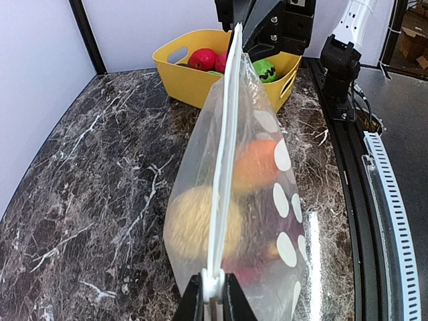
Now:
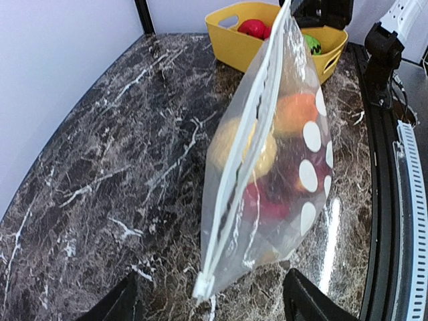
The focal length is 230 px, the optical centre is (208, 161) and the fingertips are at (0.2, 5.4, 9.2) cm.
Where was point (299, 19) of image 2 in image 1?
[251, 51]
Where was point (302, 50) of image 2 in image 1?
[257, 91]
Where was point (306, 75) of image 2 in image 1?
[264, 120]
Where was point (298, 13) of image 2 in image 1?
[251, 42]
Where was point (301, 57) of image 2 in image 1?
[257, 99]
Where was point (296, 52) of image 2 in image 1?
[251, 95]
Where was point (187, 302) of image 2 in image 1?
out of view
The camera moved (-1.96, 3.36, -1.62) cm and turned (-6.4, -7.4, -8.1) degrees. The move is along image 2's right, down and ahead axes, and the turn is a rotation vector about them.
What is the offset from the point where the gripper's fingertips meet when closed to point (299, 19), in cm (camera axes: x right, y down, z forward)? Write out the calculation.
Same point in image 1: (251, 51)
Lens distortion: too large to triangulate
Estimated depth ≈ 21.0 cm
Right of the camera ≈ 10.2 cm
Down from the camera ≈ -15.9 cm
From the fingertips = (right, down, depth) - fingertips = (10.2, -15.9, 21.0) - (0.2, 5.4, 9.2) = (10.0, -21.3, 11.8) cm
Would the fingertips close on that exact spot? no
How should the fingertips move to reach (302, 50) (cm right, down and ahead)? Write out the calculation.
Same point in image 1: (257, 91)
Lens distortion: too large to triangulate
Estimated depth ≈ 18.9 cm
Right of the camera ≈ 9.0 cm
Down from the camera ≈ -10.6 cm
From the fingertips = (right, down, depth) - fingertips = (9.0, -10.6, 18.9) - (0.2, 5.4, 9.2) = (8.8, -16.0, 9.7) cm
Would the fingertips close on that exact spot? no
